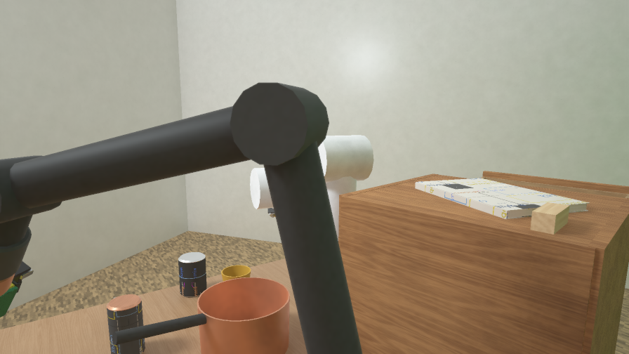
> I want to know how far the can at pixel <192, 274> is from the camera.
Approximately 1052 millimetres.
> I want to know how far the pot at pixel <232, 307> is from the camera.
Approximately 927 millimetres.
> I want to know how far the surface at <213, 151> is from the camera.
Approximately 359 millimetres.
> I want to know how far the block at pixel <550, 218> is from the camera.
Approximately 412 millimetres.
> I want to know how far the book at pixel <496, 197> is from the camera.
Approximately 541 millimetres.
